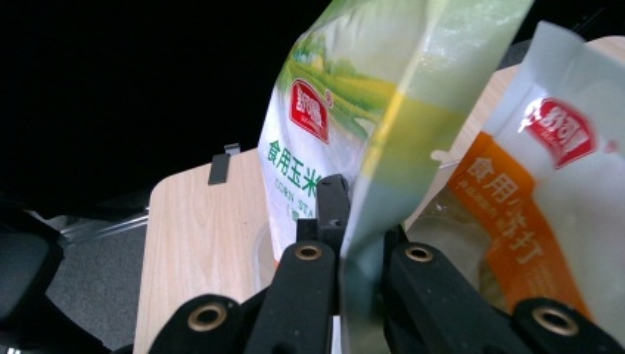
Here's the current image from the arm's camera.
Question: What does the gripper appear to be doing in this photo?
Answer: It appears to be gripping a bag of corn starch, perhaps to pick it up or put it down.

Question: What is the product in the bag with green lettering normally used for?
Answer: Corn starch is normally used in cooking, for example to thicken sauces and soups.

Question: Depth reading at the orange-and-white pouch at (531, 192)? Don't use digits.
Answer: fifteen centimetres

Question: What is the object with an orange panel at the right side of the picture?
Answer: It is a white and orange food pouch with a red logo and Chinese writing.

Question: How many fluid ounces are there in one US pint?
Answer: There are 16 US fluid ounces in one US pint.

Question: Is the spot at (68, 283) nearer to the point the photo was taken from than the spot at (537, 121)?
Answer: no

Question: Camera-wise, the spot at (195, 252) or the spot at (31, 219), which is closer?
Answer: the spot at (195, 252)

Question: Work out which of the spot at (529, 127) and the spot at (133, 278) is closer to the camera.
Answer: the spot at (529, 127)

